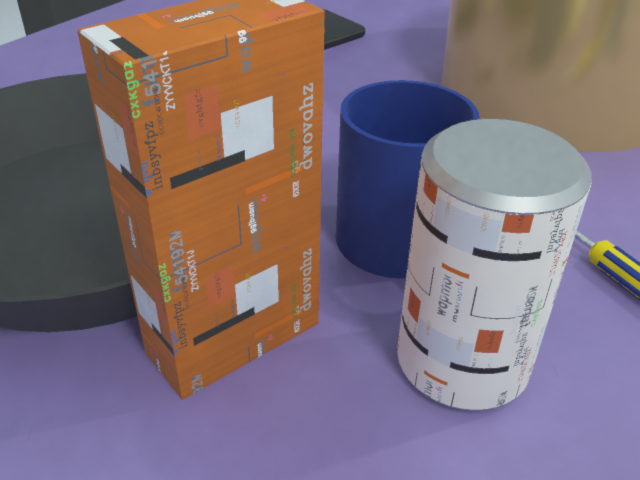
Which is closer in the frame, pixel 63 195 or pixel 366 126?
pixel 366 126

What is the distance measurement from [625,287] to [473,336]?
145 mm

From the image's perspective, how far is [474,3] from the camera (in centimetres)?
49.5

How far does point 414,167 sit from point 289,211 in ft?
0.26

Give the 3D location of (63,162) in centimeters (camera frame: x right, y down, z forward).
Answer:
(-17.9, -5.4, 47.8)

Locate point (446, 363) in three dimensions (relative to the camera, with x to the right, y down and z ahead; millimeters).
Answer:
(56, 55, 304)

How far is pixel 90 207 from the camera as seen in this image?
1.435 ft

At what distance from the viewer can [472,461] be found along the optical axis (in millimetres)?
302

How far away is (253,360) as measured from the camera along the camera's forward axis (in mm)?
345

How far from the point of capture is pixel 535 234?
0.25 m

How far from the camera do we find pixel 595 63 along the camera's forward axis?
464mm

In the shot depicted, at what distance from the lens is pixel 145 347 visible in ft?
1.12

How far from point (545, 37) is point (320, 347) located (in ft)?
0.89

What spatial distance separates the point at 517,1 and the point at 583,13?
0.145ft

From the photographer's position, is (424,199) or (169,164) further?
(424,199)

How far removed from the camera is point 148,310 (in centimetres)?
31.0

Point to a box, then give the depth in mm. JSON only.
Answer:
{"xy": [214, 175], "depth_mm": 266}

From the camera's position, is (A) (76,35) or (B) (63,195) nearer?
(B) (63,195)
